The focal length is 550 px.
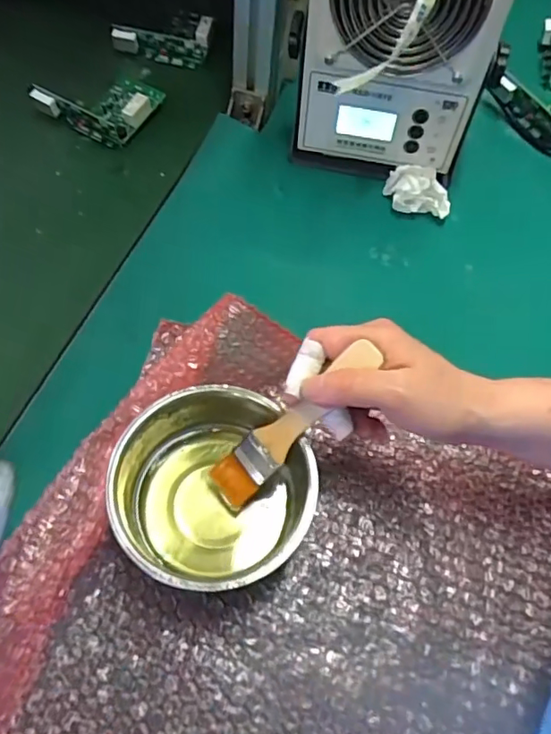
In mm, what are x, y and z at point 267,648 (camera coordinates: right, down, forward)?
(-5, 177, 343)

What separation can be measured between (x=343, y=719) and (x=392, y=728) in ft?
0.096

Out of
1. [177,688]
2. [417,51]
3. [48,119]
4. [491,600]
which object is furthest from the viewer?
[48,119]

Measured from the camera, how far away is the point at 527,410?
0.302 meters

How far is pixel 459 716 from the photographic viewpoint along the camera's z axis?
33.2 centimetres

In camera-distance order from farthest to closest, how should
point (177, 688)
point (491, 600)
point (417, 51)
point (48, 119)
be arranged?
point (48, 119)
point (417, 51)
point (491, 600)
point (177, 688)

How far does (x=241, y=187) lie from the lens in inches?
21.24

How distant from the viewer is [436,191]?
53.3 cm

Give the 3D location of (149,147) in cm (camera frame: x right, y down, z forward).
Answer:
(-12.9, -22.6, 56.1)

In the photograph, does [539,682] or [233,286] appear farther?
[233,286]

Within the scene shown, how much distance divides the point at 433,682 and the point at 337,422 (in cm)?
17.4

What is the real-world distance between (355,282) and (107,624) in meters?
0.350

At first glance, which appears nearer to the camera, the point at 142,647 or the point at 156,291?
the point at 142,647

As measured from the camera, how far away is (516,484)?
1.326 feet

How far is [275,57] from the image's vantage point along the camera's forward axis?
539 millimetres

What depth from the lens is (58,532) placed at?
1.152 ft

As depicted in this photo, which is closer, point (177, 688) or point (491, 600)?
point (177, 688)

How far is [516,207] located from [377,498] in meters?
0.341

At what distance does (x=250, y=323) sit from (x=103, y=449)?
5.33 inches

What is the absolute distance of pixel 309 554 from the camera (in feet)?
1.219

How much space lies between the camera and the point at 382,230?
0.526 m

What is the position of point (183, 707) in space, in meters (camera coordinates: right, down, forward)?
(-0.055, 0.204, 0.326)
